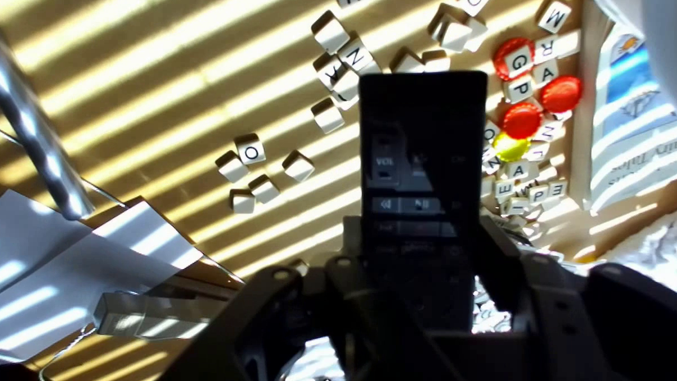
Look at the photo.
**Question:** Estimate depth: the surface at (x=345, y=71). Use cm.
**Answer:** 30.7 cm.

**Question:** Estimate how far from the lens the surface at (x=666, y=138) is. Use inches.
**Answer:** 14.6 in.

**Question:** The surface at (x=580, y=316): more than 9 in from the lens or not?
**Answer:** No.

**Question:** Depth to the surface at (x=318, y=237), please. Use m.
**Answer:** 0.404 m.

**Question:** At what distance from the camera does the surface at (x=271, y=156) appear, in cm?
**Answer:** 34.3 cm.

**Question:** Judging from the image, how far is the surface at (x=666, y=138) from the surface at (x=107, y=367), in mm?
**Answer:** 615 mm.

